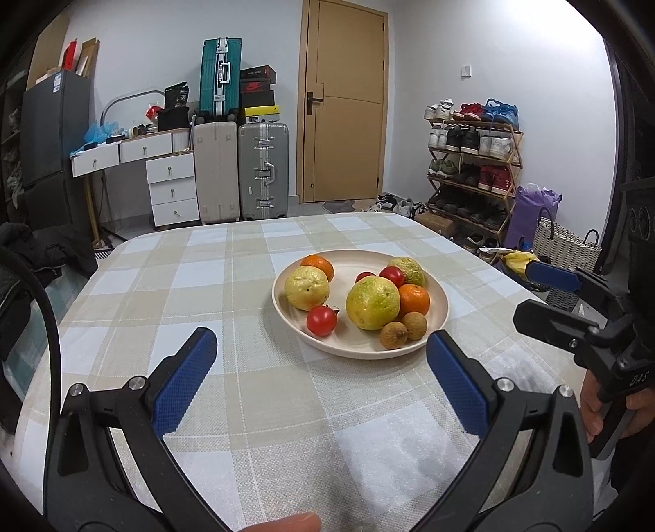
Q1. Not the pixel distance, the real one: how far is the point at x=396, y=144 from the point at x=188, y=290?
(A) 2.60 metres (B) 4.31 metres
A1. (A) 2.60 metres

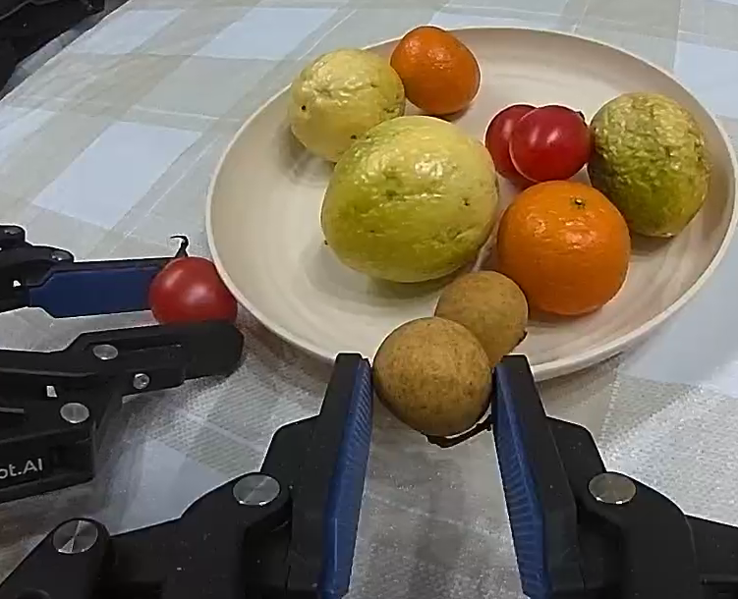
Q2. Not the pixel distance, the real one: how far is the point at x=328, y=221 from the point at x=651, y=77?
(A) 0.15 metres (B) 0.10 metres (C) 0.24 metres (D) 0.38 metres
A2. (A) 0.15 metres

